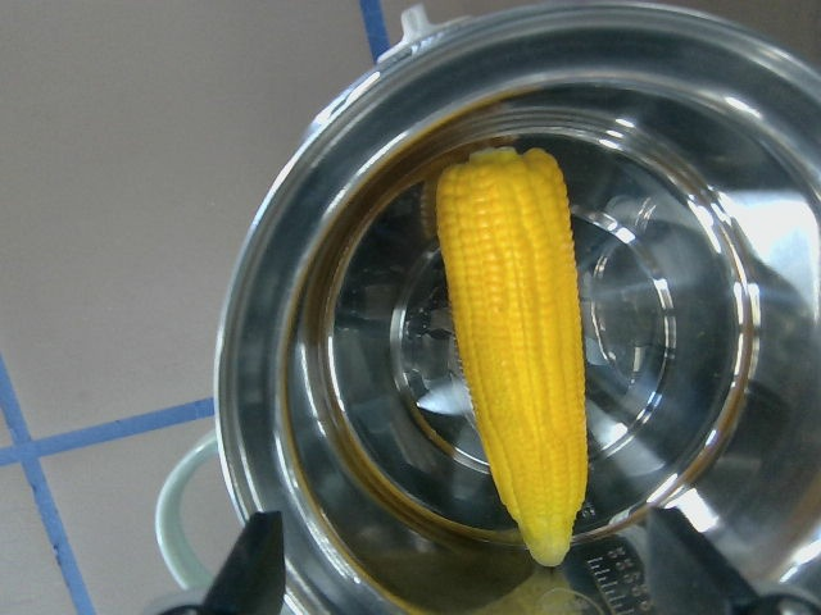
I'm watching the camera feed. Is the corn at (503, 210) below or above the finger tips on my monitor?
Above
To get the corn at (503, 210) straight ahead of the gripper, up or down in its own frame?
Up
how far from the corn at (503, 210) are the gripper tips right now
Approx. 111 millimetres
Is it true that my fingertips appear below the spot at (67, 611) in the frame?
No
